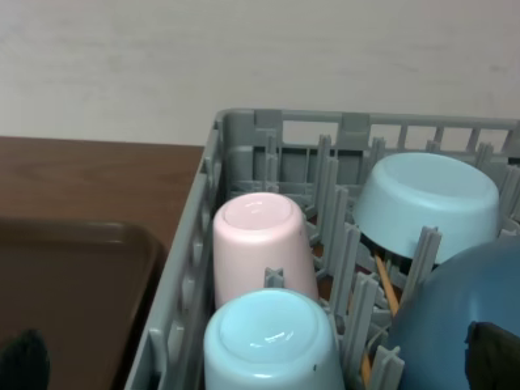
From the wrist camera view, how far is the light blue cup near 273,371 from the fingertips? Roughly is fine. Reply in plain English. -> The light blue cup near 273,371 lies roughly 78 mm from the fingertips.
